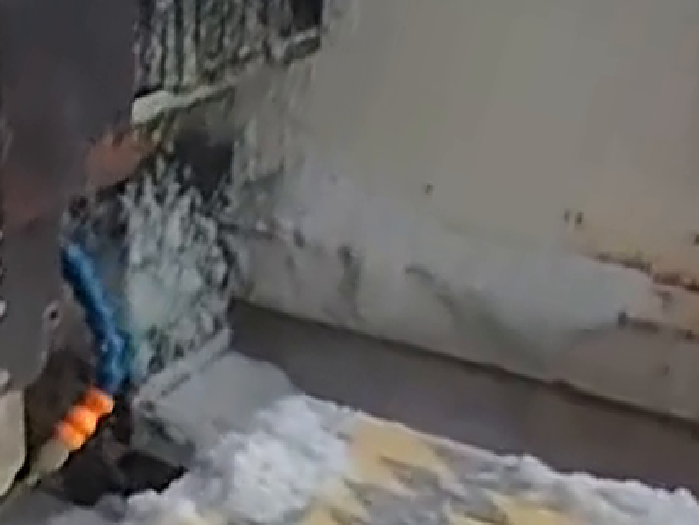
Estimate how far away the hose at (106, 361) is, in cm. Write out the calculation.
Opposite edges: (74, 240), (38, 482)
True size ≈ 12.8 cm
Size in the image = √((74 - 38)² + (482 - 240)²) = 245 px
Focal length ≈ 1360 px
Distance = focal length · true size / size in the image = 1360 · 12.8 / 245 = 71.1 cm
